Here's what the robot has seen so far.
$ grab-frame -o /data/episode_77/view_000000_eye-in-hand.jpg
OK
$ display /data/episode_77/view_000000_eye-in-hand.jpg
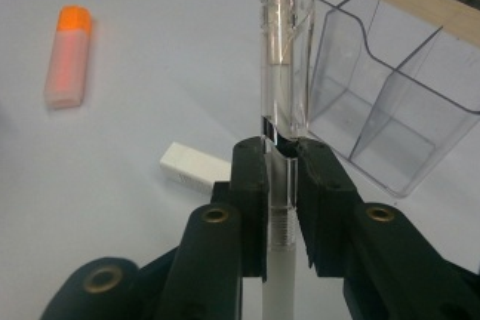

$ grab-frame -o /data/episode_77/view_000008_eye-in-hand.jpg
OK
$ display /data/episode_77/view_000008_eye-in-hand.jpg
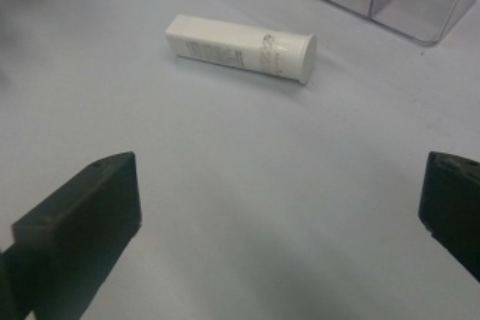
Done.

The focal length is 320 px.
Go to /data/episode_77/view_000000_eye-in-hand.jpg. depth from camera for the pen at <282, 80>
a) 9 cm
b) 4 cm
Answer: a) 9 cm
